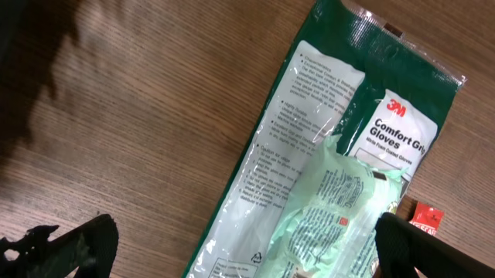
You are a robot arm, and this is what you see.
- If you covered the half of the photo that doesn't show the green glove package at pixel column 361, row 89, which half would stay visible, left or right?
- right
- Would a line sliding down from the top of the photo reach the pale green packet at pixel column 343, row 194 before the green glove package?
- no
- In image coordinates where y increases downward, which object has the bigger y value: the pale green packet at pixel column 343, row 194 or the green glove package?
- the pale green packet
